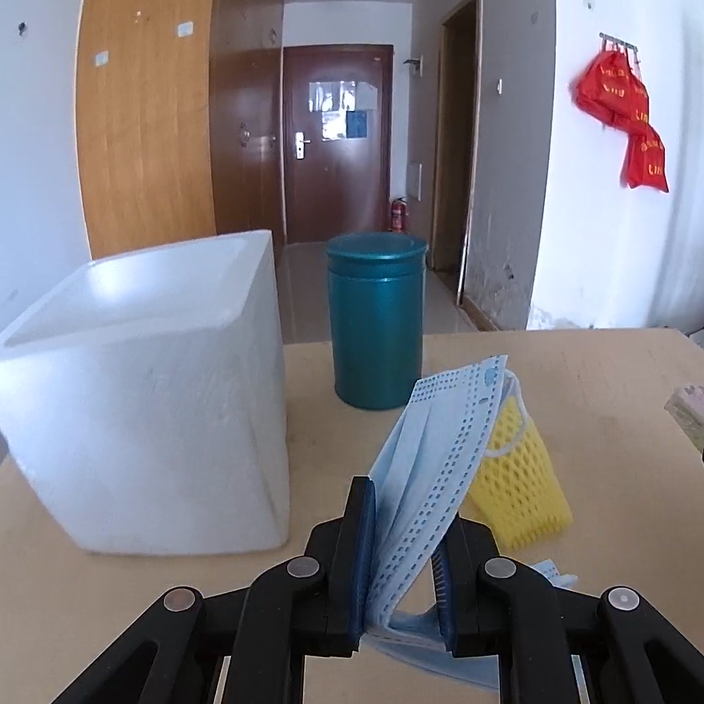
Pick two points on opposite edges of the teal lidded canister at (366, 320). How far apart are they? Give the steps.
Real span ≈ 8.0 cm
Opposite edges: (330, 320), (422, 320)
Span in the image = 422 − 330 = 92 px
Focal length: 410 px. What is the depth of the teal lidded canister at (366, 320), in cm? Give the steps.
Depth = focal length × real span ÷ span in the image = 410 × 8.0 ÷ 92 = 35.7 cm
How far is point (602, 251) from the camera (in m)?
1.570
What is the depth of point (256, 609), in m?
0.062
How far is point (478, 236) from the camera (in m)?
2.127
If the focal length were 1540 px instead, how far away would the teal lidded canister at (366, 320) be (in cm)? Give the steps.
Depth = focal length × real span ÷ span in the image = 1540 × 8.0 ÷ 92 = 133.9 cm
